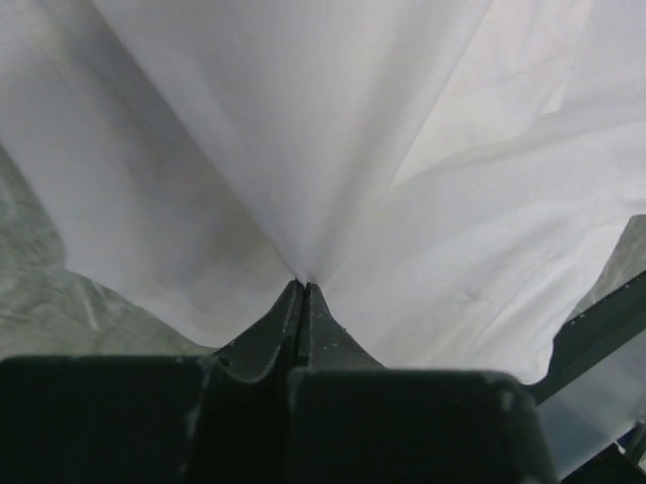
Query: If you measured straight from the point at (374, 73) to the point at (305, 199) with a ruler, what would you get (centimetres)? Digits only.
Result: 5.2
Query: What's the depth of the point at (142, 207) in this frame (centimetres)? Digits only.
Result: 13.9
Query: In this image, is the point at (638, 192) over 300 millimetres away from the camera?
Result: No
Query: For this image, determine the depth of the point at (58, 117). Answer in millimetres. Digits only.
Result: 115
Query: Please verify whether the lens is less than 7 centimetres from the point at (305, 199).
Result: No
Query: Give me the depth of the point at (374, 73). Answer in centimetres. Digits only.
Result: 14.1
